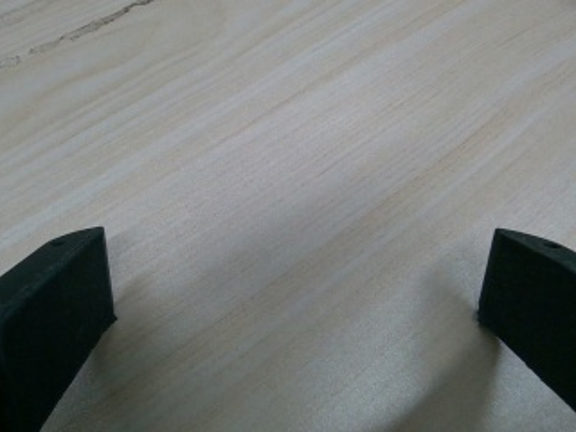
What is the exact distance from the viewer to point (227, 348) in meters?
0.10

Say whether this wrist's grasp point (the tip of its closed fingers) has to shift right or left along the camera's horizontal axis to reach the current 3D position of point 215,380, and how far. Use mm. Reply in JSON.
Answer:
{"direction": "left", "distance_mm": 19}

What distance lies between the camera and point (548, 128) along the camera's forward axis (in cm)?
13.4

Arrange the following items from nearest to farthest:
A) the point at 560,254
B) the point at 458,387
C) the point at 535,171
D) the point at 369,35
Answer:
the point at 560,254
the point at 458,387
the point at 535,171
the point at 369,35

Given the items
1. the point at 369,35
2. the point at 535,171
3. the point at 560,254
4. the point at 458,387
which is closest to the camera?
the point at 560,254

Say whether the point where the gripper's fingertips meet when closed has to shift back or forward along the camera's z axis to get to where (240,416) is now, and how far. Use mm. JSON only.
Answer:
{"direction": "back", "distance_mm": 23}

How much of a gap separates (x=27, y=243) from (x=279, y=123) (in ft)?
0.28

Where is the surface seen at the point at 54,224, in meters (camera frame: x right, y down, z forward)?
(-0.068, 0.002, 0.109)

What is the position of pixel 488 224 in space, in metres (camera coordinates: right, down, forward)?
(0.058, 0.002, 0.117)

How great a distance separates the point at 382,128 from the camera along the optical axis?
5.16 inches

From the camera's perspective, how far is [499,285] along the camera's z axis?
86 millimetres

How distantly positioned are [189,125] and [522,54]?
0.12 m

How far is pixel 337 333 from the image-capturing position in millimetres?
101

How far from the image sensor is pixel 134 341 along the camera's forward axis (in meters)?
0.10

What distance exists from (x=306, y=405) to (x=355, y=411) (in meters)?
0.01

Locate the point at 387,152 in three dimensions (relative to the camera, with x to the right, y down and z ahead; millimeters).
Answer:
(32, -20, 127)

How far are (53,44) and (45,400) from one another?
0.13 meters

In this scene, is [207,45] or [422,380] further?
[207,45]

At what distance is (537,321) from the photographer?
0.08m

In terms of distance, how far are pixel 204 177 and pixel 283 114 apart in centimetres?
3.5

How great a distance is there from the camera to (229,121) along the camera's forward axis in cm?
12.9

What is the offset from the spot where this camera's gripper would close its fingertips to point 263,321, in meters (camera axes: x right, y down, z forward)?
(-0.008, 0.020, -0.013)

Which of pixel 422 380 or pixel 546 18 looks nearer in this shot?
pixel 422 380

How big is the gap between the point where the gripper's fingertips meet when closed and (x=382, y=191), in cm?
3.1

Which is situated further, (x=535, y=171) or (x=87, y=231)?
(x=535, y=171)

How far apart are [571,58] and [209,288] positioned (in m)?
0.15

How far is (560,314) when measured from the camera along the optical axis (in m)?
0.07
